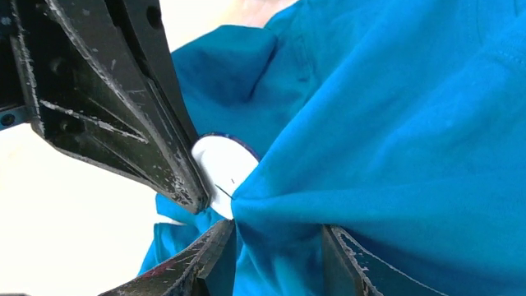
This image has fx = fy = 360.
The straight-line distance between the gripper tips and the T-shirt seen at column 425, row 98 is 85 millimetres.
